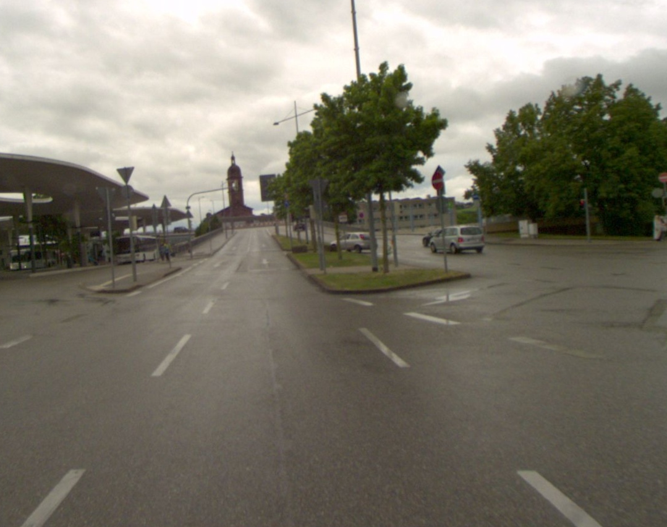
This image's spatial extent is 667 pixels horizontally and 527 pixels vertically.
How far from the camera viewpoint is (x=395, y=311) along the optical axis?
12.6 m

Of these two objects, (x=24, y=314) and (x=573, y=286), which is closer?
(x=24, y=314)

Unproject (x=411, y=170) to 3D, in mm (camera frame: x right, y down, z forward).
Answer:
(2374, -3112, 19367)

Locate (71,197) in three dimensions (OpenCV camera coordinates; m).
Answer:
(-25.55, -6.36, 50.78)

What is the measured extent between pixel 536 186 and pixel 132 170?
111ft

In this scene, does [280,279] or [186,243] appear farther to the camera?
[186,243]

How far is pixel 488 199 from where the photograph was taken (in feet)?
164

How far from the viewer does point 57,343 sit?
9.80 metres

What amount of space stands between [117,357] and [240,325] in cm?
342

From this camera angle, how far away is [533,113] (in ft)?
166

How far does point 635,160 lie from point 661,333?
36.4 metres

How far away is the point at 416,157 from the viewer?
17982mm

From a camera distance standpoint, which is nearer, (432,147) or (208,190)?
(432,147)

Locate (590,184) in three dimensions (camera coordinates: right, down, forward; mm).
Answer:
(17622, -5717, 43582)

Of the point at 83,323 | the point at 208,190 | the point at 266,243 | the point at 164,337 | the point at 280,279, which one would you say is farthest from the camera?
the point at 266,243

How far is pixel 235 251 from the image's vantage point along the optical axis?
1923 inches

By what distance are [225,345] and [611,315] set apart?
6942mm

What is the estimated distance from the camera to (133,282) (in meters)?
23.3

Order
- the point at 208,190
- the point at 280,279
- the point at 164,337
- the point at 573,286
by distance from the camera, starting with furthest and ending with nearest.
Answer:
the point at 208,190 → the point at 280,279 → the point at 573,286 → the point at 164,337

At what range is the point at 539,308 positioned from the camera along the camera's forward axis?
12.2 metres

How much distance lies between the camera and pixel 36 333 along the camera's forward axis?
10772 mm

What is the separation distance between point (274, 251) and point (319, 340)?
35.3 metres

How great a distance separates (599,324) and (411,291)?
21.3 ft
